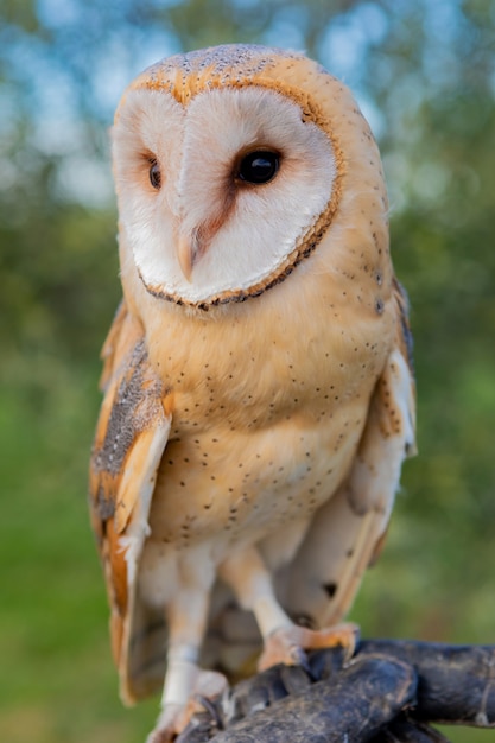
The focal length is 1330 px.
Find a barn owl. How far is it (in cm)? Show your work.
Position in the image: (242, 373)
Opposite edges: (171, 738), (261, 50)
Size in pixels = √((261 - 171)² + (738 - 50)²) = 694 px
Actual size ≈ 30.0 cm
Depth = focal length × actual size / size in pixels = 1330 × 30.0 / 694 = 57.5 cm
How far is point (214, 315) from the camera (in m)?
0.548
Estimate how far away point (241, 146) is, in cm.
51.5
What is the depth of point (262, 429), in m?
0.587
